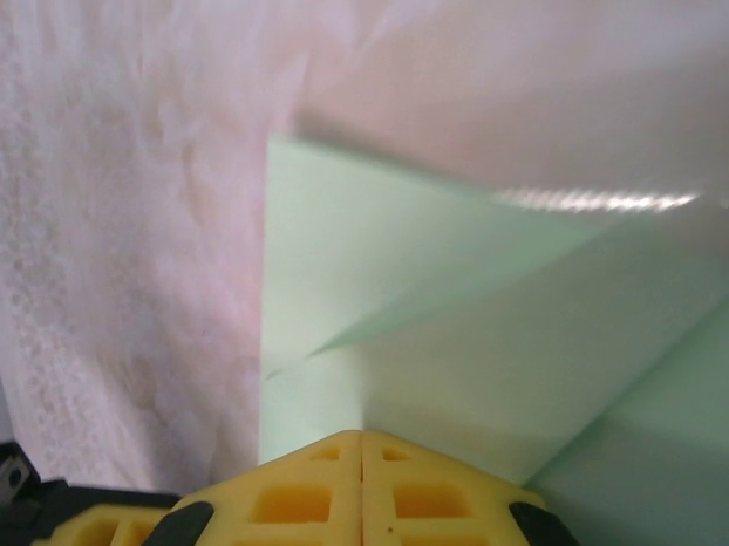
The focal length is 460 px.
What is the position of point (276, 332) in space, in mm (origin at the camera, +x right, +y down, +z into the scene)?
(-21, 14, 109)

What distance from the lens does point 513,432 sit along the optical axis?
0.069 metres

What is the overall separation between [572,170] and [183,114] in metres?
0.101

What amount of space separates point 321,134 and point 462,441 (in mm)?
60

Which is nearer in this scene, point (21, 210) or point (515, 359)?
point (515, 359)

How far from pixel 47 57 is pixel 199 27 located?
127 millimetres

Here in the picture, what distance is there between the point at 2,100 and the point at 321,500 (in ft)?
0.994

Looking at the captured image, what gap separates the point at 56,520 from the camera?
13.2 cm

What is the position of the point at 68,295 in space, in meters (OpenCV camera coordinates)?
(-0.156, 0.012, 0.241)

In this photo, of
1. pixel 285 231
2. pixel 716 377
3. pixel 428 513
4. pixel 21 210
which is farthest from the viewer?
pixel 21 210

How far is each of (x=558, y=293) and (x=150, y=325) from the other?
14.7cm

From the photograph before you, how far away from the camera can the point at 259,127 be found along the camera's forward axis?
3.89 inches

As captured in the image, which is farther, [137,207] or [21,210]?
[21,210]

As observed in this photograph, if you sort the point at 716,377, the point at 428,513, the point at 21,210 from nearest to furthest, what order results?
the point at 716,377 → the point at 428,513 → the point at 21,210

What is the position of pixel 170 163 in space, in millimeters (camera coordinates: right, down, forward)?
(-55, -31, 130)

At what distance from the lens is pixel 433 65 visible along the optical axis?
67 mm

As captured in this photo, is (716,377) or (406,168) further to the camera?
(406,168)

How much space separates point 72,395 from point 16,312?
14.0 centimetres

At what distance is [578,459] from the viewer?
6.3 cm

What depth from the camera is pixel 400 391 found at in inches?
3.31

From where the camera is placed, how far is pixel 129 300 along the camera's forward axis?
17.6 centimetres

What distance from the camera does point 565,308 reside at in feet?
0.198

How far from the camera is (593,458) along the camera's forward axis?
6.1 cm
